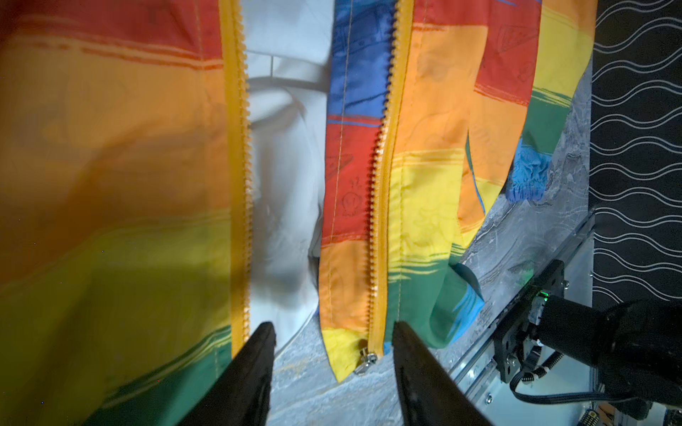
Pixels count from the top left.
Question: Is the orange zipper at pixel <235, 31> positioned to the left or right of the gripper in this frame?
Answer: left

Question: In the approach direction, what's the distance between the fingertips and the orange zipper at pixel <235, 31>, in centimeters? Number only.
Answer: 4.8

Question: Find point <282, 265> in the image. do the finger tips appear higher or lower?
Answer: lower

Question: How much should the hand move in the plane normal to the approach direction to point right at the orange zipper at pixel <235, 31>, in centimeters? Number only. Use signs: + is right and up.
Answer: [-3.7, 10.1]

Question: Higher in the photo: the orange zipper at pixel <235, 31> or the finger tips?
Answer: the orange zipper at pixel <235, 31>

